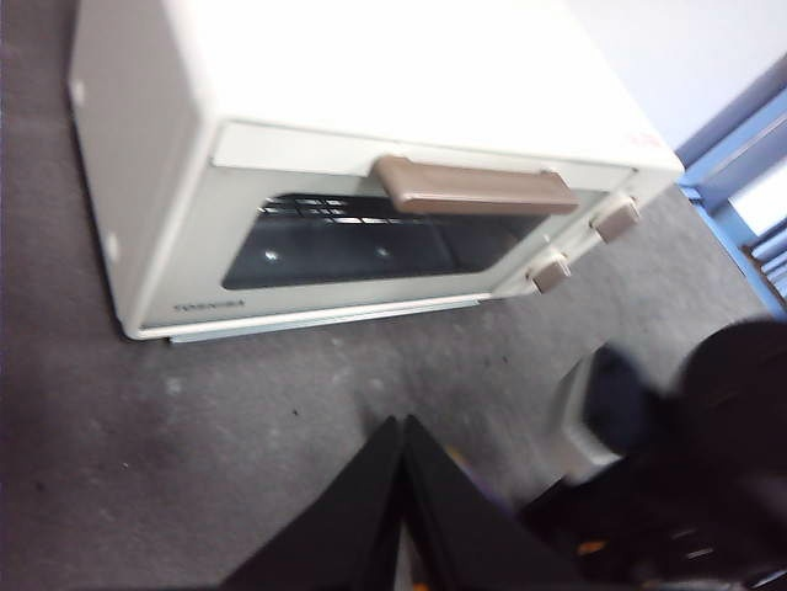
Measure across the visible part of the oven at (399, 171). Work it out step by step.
Actual size ~ 41.1 cm
Endpoints: (85, 171), (681, 171)
Apparent size = 681 - 85 = 596 px
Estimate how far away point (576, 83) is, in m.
0.39
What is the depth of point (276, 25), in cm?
24.6
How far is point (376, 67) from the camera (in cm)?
27.0
